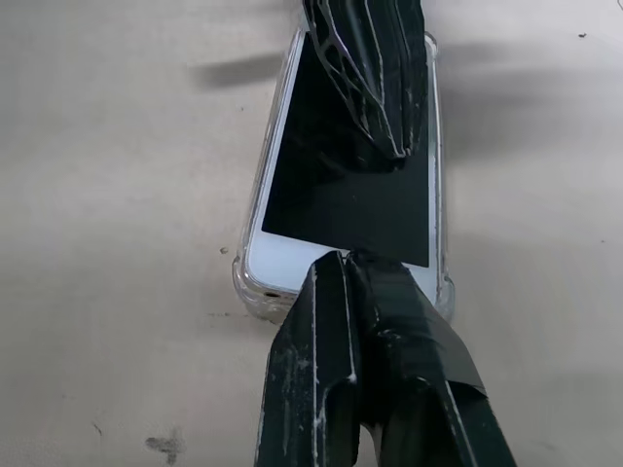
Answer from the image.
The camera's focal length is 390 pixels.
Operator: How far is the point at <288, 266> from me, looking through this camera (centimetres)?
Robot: Approximately 10.5 cm
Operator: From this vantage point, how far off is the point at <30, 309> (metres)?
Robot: Approximately 0.100 m
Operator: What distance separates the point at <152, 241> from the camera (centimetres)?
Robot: Approximately 11.1 cm
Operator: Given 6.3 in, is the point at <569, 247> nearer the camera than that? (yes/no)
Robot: Yes
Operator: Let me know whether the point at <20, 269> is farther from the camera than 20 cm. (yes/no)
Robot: No
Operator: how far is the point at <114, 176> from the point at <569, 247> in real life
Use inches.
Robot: Approximately 5.6 in
